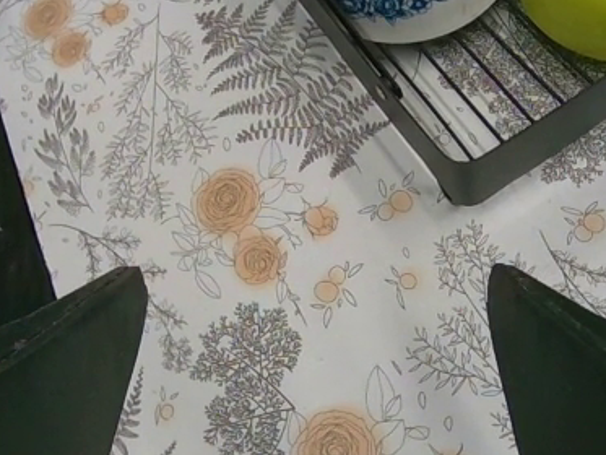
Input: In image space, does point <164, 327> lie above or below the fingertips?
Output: below
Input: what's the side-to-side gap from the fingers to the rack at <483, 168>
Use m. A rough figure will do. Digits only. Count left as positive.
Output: -0.07
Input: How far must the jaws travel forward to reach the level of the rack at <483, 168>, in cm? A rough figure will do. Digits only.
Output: 10
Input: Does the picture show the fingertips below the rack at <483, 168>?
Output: yes
